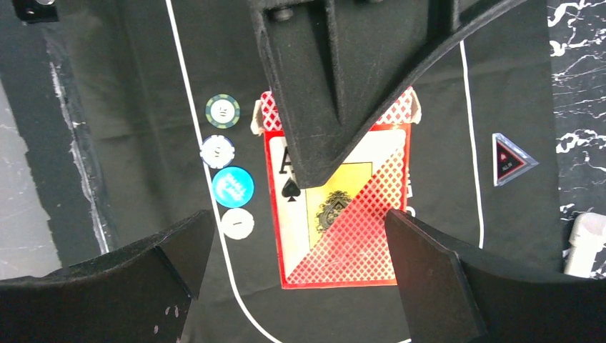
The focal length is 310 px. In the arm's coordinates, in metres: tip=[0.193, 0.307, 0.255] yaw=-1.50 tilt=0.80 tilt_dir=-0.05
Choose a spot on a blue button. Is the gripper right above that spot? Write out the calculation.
Blue button: at (232, 181)
Where the gripper would land: (299, 213)
Gap right in the image ≈ -0.053 m
Gap up in the image ≈ -0.008 m, ignoring height (the point only appears above the landing spot because of the viewpoint)
Image right, in the arm's axes = (cos(yaw), sin(yaw)) = (cos(-1.50), sin(-1.50)) = (0.071, -0.997)
Image up, in the arm's axes = (-sin(yaw), cos(yaw)) = (0.997, 0.071)
Move = gap right × image right + gap up × image up = -0.053 × (0.071, -0.997) + (-0.008) × (0.997, 0.071) = (-0.012, 0.052) m
Goal = tip + move = (0.193, 0.307) + (-0.012, 0.052) = (0.181, 0.359) m
Length of the move = √((-0.012)² + 0.052²) = 0.053 m
Lined up (within 0.02 m)? 0.053 ≥ 0.02, so no
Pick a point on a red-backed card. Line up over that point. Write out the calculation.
Red-backed card: at (329, 217)
Where the gripper would land: (299, 213)
Gap right in the image ≈ 0.015 m
Gap up in the image ≈ -0.002 m
Image right, in the arm's axes = (cos(yaw), sin(yaw)) = (cos(-1.50), sin(-1.50)) = (0.071, -0.997)
Image up, in the arm's axes = (-sin(yaw), cos(yaw)) = (0.997, 0.071)
Move = gap right × image right + gap up × image up = 0.015 × (0.071, -0.997) + (-0.002) × (0.997, 0.071) = (-0.001, -0.015) m
Goal = tip + move = (0.193, 0.307) + (-0.001, -0.015) = (0.192, 0.292) m
Length of the move = √((-0.001)² + (-0.015)²) = 0.015 m
Lined up to begin with (within 0.02 m)? 0.015 < 0.02, so yes
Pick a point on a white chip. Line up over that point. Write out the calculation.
White chip: at (217, 153)
Where the gripper would land: (299, 213)
Gap right in the image ≈ -0.070 m
Gap up in the image ≈ 0.025 m
Image right, in the arm's axes = (cos(yaw), sin(yaw)) = (cos(-1.50), sin(-1.50)) = (0.071, -0.997)
Image up, in the arm's axes = (-sin(yaw), cos(yaw)) = (0.997, 0.071)
Move = gap right × image right + gap up × image up = -0.070 × (0.071, -0.997) + 0.025 × (0.997, 0.071) = (0.020, 0.072) m
Goal = tip + move = (0.193, 0.307) + (0.020, 0.072) = (0.213, 0.379) m
Length of the move = √(0.020² + 0.072²) = 0.075 m
Lined up to begin with (within 0.02 m)? 0.075 ≥ 0.02, so no
